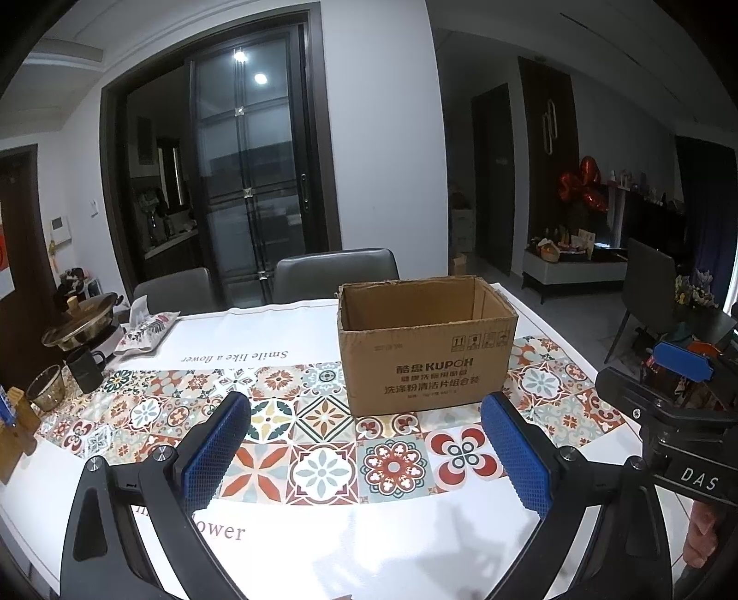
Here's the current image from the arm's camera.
Q1. Determine whether the spot at pixel (544, 198) is positioned at a distance of less than 2900 millimeters from the camera.
[A] Yes
[B] No
A1. [A] Yes

Q2. which one is more distant the spot at pixel (190, 376) or the spot at pixel (413, 236)
[A] the spot at pixel (413, 236)
[B] the spot at pixel (190, 376)
A2. [A] the spot at pixel (413, 236)

Q3. Estimate, in the real 3D scene, the distance from the spot at pixel (544, 198) to the spot at pixel (383, 355).
[A] 5740 millimeters
[B] 2639 millimeters
A3. [B] 2639 millimeters

Q4. For this image, determine the depth of the spot at pixel (304, 315).
[A] 1204 millimeters
[B] 714 millimeters
A4. [B] 714 millimeters

Q5. Give the depth of the spot at pixel (252, 522) relative to the camera.
[A] 133 millimeters
[B] 248 millimeters
[C] 39 millimeters
[D] 72 millimeters
A5. [B] 248 millimeters

Q6. What's the 3D distance the spot at pixel (413, 236) to the spot at pixel (190, 376)?
[A] 4613 millimeters
[B] 1294 millimeters
[C] 2444 millimeters
[D] 8707 millimeters
A6. [B] 1294 millimeters

Q7. Distance of the spot at pixel (571, 399) from the lens?
[A] 362 millimeters
[B] 208 millimeters
[C] 119 millimeters
[D] 69 millimeters
A7. [A] 362 millimeters

Q8. Using depth, how far is the spot at pixel (252, 522) from the spot at pixel (304, 315)?
[A] 251 millimeters
[B] 363 millimeters
[C] 525 millimeters
A8. [C] 525 millimeters

